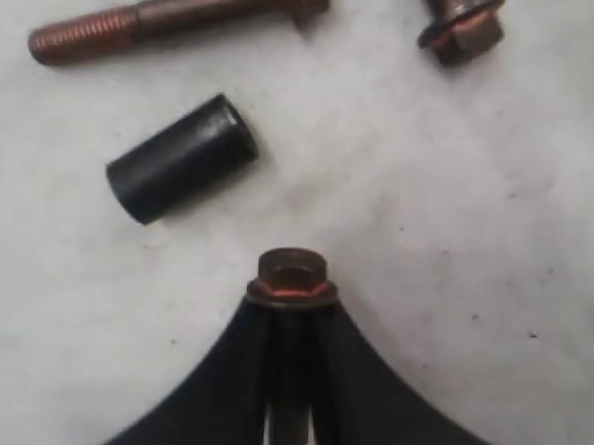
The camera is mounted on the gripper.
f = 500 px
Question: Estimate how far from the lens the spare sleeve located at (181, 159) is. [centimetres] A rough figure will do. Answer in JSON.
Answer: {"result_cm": 13}

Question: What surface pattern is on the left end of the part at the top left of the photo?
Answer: Screw threads

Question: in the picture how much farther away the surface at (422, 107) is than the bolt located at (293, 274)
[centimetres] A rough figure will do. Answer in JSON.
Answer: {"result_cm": 3}

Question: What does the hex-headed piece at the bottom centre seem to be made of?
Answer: It seems to be made of copper-coloured metal.

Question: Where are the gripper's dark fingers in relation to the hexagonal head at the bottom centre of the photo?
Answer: The dark fingers are just below the hexagonal head in the photo, on both sides of the piece it tops.

